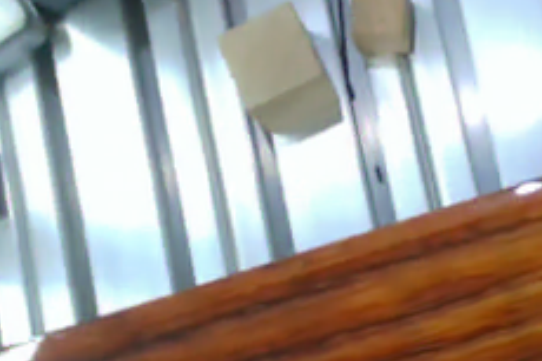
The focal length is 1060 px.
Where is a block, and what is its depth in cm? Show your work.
Location: (291, 102)
Edge pixels: (252, 19), (307, 134)
Apparent span = sqrt((307 - 252)^2 + (134 - 19)^2) = 127 px
True span: about 4.6 cm
Depth = focal length * true span / apparent span = 1060 * 4.6 / 127 = 38.4 cm
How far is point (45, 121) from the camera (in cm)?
42.1
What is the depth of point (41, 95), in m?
0.422
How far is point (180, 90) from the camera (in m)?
0.411
